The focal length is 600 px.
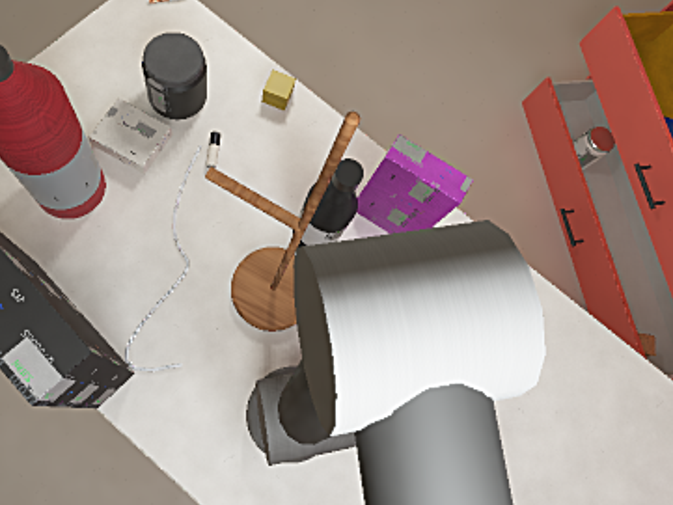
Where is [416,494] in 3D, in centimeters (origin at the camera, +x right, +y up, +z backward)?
(3.0, -9.2, -24.4)

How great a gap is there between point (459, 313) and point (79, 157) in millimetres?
532

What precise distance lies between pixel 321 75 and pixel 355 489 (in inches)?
47.42

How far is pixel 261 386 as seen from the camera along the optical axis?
608mm

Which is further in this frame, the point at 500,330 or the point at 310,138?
the point at 310,138

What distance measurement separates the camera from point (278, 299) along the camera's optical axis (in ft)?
2.545

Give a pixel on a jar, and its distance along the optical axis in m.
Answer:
[176, 75], 0.729 m

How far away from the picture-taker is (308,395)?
0.398 metres

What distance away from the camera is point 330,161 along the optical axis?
373mm

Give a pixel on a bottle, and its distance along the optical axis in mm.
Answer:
(34, 133), 542 mm

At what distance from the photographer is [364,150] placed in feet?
2.842

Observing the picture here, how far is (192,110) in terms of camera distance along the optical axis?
808 mm

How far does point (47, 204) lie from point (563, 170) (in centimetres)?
133.2

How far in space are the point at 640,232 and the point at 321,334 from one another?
5.474 ft

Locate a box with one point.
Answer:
(8, 304)

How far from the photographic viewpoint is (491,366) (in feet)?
0.813

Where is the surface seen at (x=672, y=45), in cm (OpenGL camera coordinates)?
(82.1, 50.7, -145.2)

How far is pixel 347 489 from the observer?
75.1 cm
